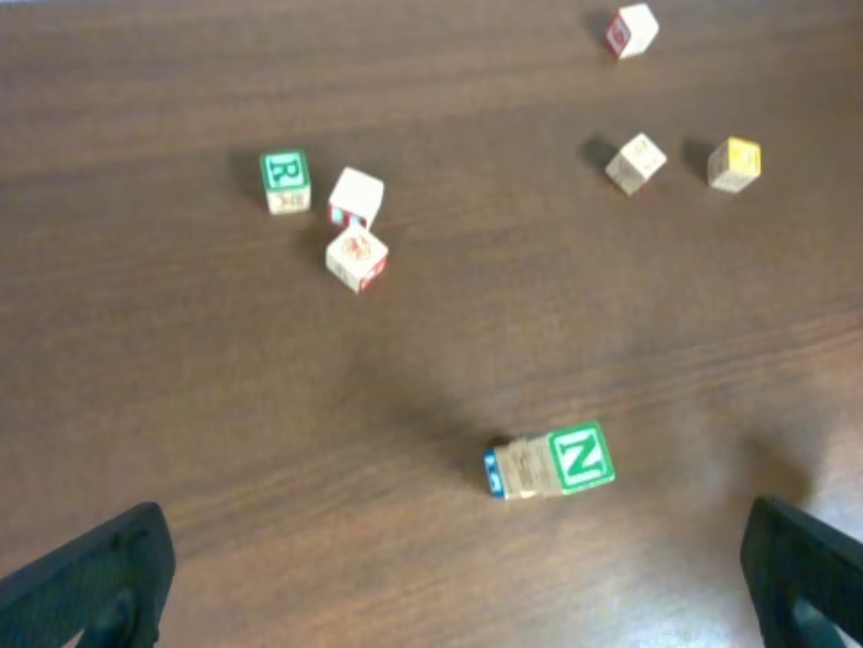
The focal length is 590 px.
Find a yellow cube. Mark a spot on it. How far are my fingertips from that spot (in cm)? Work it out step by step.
Where the fingertips would meet: at (456, 532), depth ≈ 9.5 cm
Yellow cube: at (734, 162), depth ≈ 49.2 cm
Forward = object depth - fingertip depth = 49.2 - 9.5 = 39.7 cm
Right of the fingertips ≈ 23.2 cm
Down from the fingertips ≈ -17.1 cm
Total distance = √(forward² + right² + down²) = √(39.7² + 23.2² + (-17.1)²) = 49.1 cm
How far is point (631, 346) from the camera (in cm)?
45.0
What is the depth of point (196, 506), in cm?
35.2
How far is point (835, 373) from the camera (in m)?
0.483
